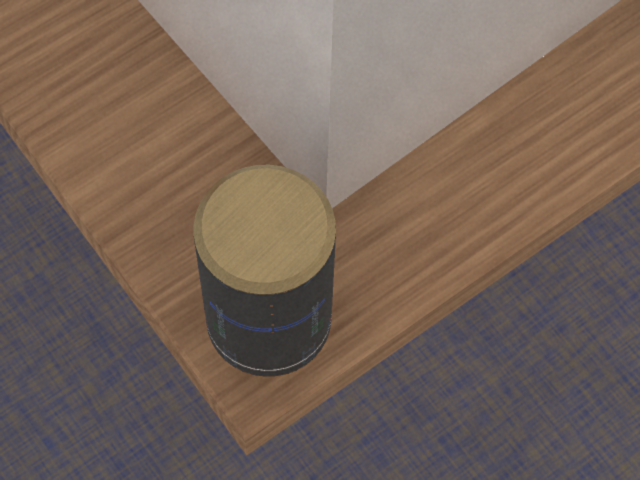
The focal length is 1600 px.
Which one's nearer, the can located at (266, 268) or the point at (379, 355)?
can located at (266, 268)
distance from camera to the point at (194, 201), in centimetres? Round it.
88
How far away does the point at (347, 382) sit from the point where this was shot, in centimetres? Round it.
86
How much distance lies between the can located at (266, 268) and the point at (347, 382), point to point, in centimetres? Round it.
15
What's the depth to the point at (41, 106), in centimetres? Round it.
90
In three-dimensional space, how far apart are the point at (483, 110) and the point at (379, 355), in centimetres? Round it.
15
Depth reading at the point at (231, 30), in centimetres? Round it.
82
